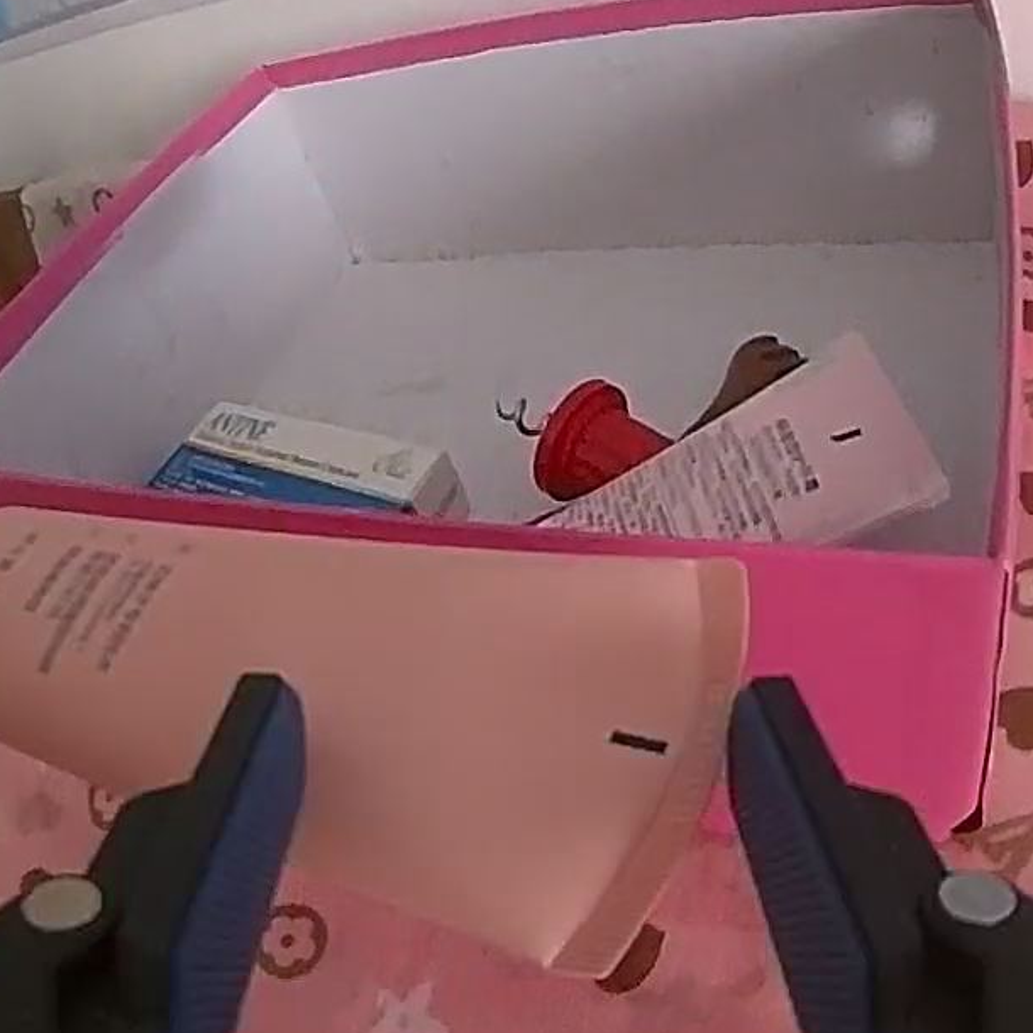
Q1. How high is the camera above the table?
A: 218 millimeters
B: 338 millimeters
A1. A

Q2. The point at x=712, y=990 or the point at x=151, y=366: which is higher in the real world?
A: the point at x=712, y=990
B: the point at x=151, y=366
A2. B

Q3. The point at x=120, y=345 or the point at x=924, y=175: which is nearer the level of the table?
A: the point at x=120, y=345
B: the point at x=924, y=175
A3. B

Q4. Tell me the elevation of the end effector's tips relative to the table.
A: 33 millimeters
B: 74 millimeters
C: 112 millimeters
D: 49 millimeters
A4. C

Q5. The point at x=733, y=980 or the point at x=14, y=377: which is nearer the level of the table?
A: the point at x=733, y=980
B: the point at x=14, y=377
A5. A

